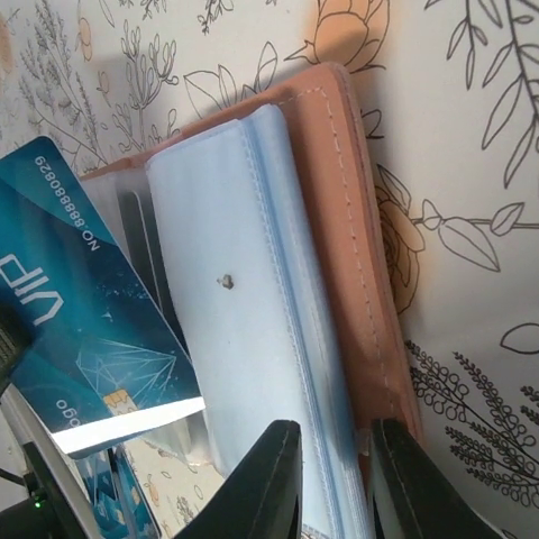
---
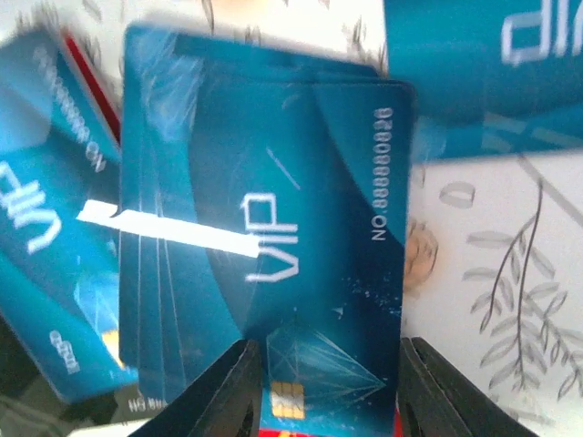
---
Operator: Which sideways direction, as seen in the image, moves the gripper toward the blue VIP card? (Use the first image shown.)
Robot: Left.
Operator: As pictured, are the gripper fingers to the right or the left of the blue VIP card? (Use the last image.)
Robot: Right.
